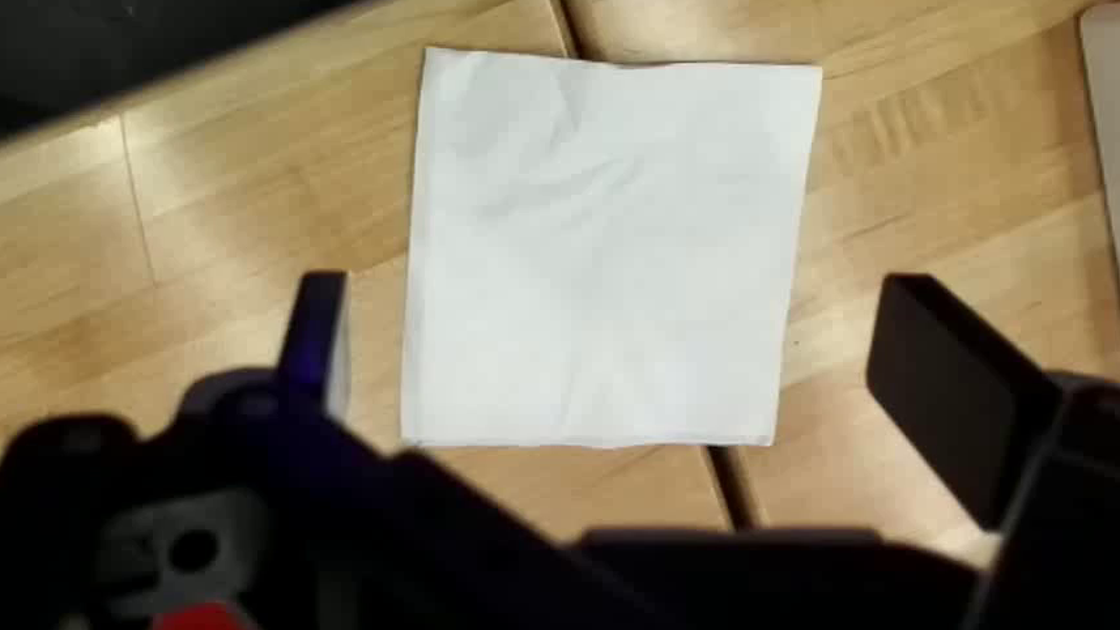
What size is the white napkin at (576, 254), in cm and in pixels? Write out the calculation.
True size ≈ 16.6 cm
Endpoints: (410, 247), (795, 264)
Apparent size = sqrt((795 - 410)^2 + (264 - 247)^2) = 385 px
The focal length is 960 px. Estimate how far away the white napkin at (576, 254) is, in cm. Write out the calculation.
Distance = focal length * true size / apparent size = 960 * 16.6 / 385 = 41.4 cm
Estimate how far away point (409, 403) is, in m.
0.40
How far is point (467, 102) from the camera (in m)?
0.38
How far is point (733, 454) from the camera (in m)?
0.43
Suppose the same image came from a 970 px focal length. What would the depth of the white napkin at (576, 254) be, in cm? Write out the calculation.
Distance = focal length * true size / apparent size = 970 * 16.6 / 385 = 41.8 cm
